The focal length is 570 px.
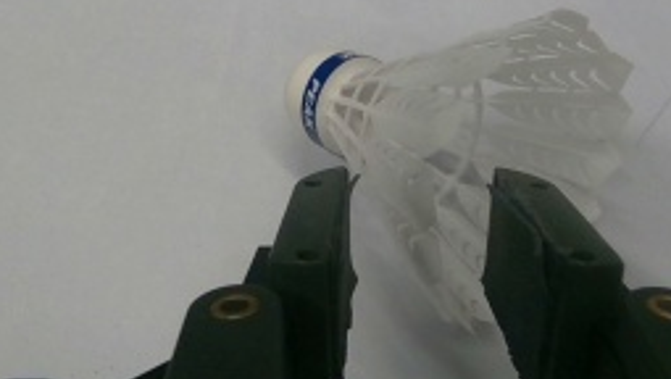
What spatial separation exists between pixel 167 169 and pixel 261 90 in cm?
3.7

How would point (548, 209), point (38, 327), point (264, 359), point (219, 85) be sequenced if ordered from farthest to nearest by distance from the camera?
point (219, 85) > point (38, 327) > point (548, 209) > point (264, 359)

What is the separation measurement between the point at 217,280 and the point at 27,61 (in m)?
0.119

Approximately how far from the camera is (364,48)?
175 millimetres

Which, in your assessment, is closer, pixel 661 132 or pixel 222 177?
pixel 661 132

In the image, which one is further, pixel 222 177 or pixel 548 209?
pixel 222 177

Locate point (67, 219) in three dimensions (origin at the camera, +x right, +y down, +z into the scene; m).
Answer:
(-0.078, 0.009, 0.173)

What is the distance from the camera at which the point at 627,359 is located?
63mm

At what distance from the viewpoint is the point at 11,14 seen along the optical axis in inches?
8.85

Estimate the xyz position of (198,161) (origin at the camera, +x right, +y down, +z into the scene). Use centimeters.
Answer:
(-4.0, -0.8, 17.0)

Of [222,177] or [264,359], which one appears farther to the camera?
[222,177]

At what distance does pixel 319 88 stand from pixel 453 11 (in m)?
0.068

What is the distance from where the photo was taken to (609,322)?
2.73 inches

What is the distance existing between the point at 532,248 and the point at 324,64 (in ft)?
0.234

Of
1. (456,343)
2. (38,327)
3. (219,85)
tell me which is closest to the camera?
(456,343)

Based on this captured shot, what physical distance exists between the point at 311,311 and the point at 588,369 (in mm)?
37

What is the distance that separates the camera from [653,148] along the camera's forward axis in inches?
5.41

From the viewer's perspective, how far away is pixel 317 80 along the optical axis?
0.130 meters

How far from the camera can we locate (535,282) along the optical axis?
0.253 feet

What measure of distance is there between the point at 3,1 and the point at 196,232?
142 millimetres

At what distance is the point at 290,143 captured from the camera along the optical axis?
0.542 ft

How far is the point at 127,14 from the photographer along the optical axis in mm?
209

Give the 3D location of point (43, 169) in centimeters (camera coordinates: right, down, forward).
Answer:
(-9.1, -0.6, 18.4)
